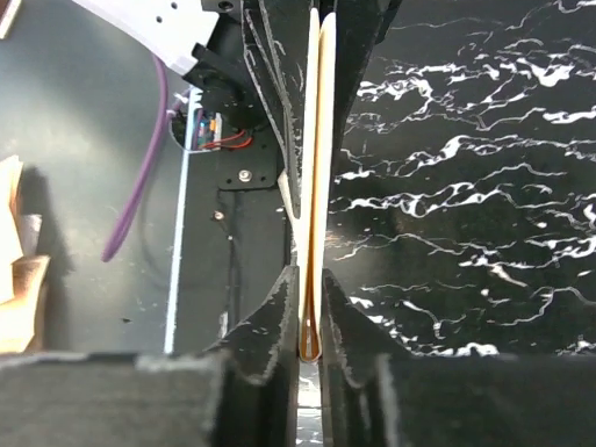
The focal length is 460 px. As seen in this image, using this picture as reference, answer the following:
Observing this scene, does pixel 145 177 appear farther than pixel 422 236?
Yes

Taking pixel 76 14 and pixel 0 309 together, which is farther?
pixel 76 14

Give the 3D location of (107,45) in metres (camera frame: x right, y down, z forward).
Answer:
(-0.263, -0.245, 0.629)

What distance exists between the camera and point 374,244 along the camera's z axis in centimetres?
47.9

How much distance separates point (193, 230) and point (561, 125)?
417 millimetres

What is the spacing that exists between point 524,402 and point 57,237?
61.0cm

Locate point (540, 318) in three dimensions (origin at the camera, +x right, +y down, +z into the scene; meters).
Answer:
(0.232, 0.091, 0.426)

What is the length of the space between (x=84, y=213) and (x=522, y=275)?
1.640 ft

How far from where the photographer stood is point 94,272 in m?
0.534

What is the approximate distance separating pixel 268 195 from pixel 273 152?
50mm

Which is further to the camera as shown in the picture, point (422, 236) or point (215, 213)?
point (215, 213)

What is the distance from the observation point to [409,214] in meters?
0.479

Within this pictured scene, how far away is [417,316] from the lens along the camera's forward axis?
17.73 inches

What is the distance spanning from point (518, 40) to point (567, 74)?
68 millimetres

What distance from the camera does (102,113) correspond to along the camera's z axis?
59.9 centimetres

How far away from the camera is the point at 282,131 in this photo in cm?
18.1

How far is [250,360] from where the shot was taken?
3.07 inches

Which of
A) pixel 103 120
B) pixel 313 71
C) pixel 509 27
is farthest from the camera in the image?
pixel 103 120

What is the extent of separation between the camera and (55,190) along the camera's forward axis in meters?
0.579

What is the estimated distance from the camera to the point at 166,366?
0.117 feet

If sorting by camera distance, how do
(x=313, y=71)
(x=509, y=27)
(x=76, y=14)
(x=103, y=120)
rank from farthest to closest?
(x=76, y=14)
(x=103, y=120)
(x=509, y=27)
(x=313, y=71)

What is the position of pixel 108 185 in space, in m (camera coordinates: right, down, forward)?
(-0.232, -0.047, 0.564)

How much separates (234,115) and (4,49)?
1.389ft
